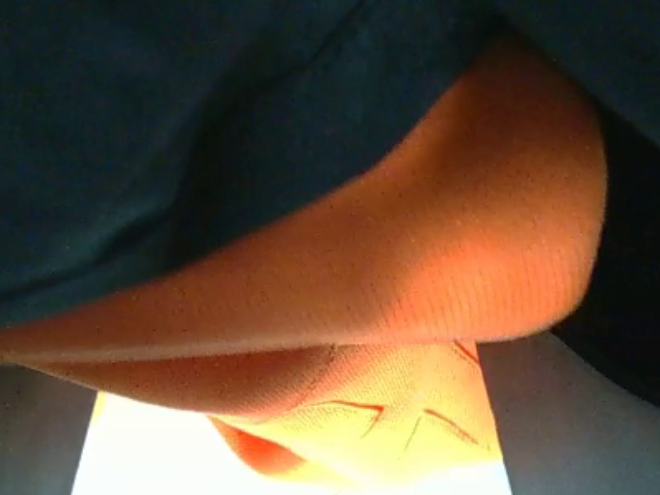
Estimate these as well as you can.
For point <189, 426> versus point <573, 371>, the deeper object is point <189, 426>.
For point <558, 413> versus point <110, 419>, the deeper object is point <110, 419>.
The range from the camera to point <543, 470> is 11.2 cm.
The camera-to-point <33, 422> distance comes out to 10.6 cm.
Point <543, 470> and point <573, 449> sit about 1.4 cm from each other.
